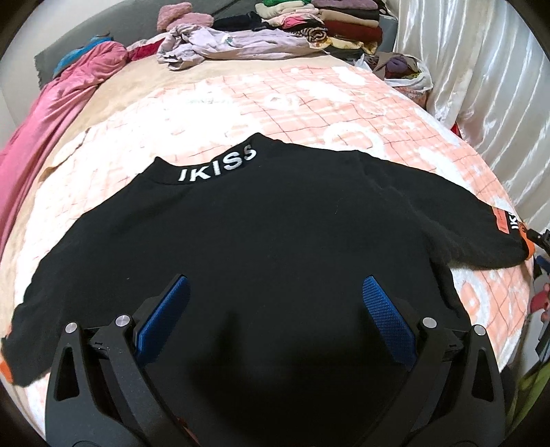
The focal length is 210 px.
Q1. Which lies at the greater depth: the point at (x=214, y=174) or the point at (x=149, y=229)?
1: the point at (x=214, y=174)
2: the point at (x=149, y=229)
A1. 1: the point at (x=214, y=174)

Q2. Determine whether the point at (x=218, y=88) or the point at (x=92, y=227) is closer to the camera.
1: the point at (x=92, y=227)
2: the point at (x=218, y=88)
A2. 1: the point at (x=92, y=227)

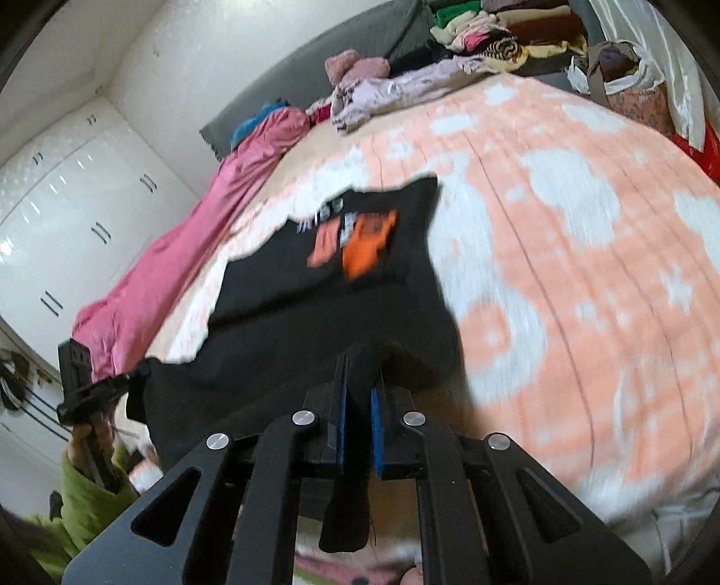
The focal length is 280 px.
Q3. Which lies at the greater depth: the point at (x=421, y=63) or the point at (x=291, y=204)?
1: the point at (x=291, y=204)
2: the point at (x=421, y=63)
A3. 2: the point at (x=421, y=63)

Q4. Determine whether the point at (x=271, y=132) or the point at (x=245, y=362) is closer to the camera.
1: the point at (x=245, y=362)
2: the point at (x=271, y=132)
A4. 1: the point at (x=245, y=362)

